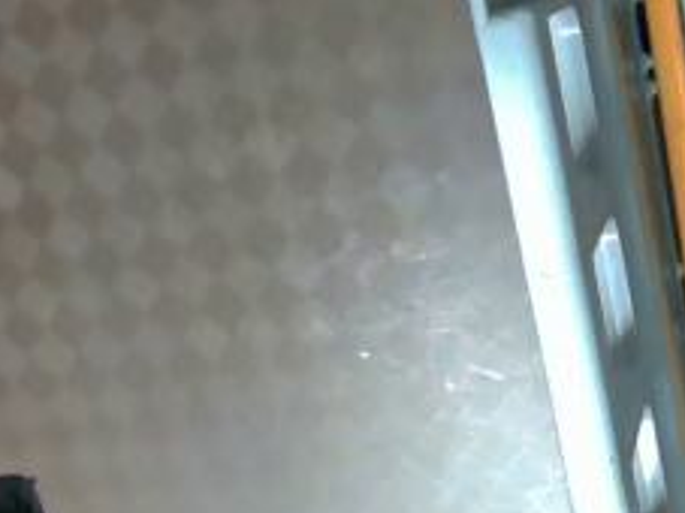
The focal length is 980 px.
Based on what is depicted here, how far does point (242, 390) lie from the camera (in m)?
0.307

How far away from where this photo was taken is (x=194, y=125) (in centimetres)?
28.6

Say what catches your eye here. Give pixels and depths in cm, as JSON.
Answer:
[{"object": "rack", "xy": [538, 173], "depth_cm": 15.0}]

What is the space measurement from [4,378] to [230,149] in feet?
0.379

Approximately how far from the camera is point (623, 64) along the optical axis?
0.678 feet

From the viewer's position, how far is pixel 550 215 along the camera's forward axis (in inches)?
5.95

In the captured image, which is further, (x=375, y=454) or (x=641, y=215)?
(x=375, y=454)

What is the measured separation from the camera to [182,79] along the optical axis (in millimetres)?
283

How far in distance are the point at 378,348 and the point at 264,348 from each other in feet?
0.118

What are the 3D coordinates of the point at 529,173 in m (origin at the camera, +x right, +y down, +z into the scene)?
(0.029, -0.013, 0.150)

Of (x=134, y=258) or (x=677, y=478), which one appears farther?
(x=134, y=258)

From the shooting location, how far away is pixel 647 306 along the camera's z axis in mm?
210

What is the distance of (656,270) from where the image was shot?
215mm

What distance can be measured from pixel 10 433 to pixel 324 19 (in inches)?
6.98

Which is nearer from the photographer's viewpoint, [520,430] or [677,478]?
[677,478]

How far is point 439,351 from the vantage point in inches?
11.01

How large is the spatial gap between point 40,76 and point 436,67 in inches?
4.69

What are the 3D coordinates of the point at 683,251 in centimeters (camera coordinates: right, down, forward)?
(8.4, -0.1, 23.1)
